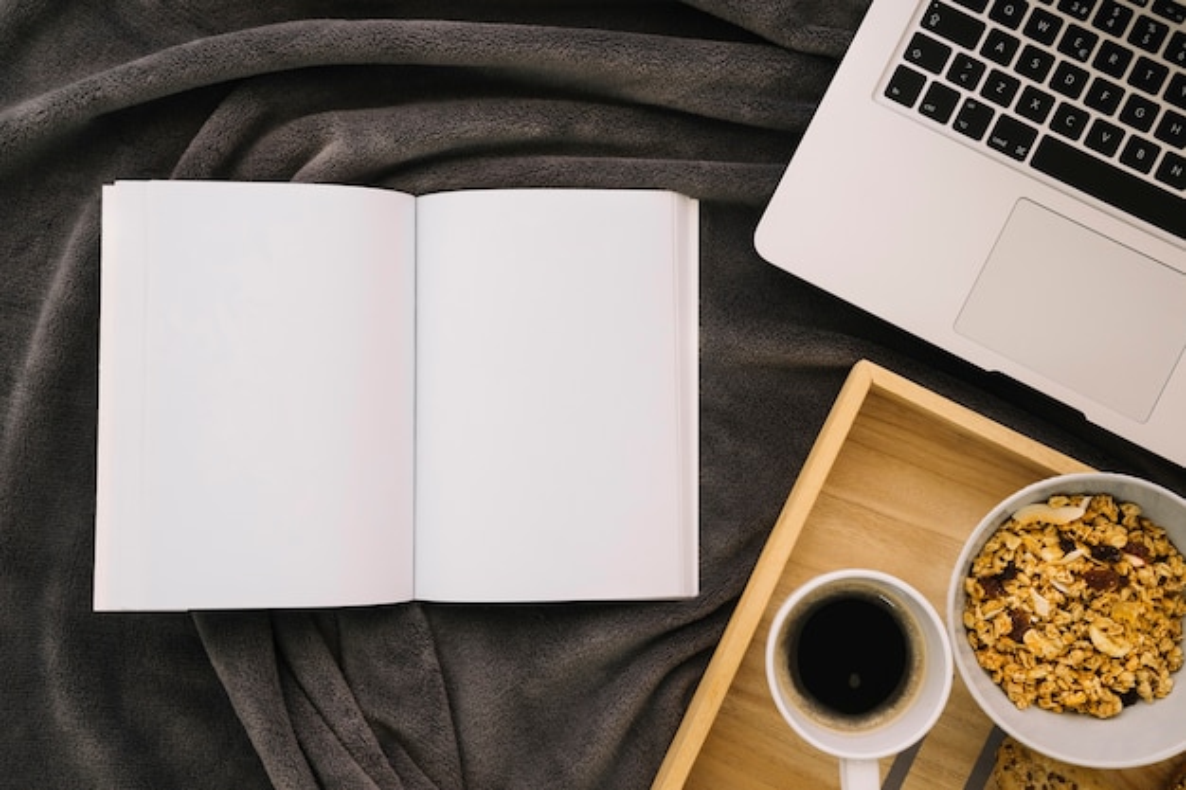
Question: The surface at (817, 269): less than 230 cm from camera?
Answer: Yes.

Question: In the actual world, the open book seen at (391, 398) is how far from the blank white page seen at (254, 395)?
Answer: ~6.8 cm

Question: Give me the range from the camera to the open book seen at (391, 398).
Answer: 97.2 cm, roughly.

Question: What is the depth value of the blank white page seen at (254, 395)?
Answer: It's 95.8 cm away.

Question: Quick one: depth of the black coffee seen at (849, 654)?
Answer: That's 91.6 cm.

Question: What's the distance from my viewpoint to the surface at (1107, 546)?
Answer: 88.9 cm or so.

